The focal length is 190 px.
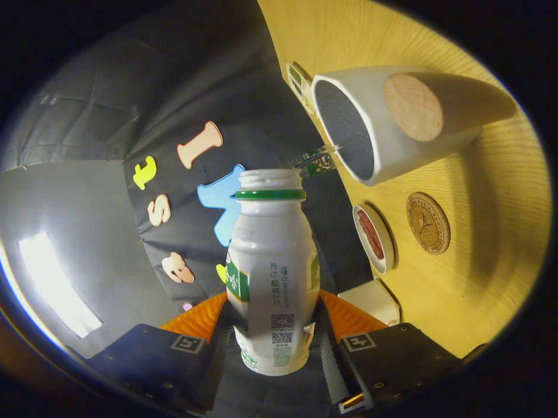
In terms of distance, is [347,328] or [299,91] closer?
[347,328]

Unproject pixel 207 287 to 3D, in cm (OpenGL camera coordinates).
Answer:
(-40.7, -51.1, -94.7)

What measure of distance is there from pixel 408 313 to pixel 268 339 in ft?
1.225

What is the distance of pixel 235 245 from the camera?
9.7cm

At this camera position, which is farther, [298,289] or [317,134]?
[317,134]

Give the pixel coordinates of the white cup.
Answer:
[393,133]

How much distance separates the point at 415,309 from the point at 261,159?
2.599ft

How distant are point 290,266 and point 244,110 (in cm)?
89.9

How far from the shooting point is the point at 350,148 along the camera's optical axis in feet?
0.380

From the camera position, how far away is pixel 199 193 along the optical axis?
88.9 cm

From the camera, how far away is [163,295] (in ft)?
3.716

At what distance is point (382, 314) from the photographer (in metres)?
0.324

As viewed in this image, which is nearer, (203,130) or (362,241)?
(362,241)

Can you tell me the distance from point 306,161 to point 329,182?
347 millimetres

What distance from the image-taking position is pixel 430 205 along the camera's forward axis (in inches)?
6.53

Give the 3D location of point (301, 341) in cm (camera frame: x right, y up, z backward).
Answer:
(1.5, -9.7, -9.3)

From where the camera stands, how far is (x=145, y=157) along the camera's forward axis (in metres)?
0.949

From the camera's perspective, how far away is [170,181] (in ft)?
3.047
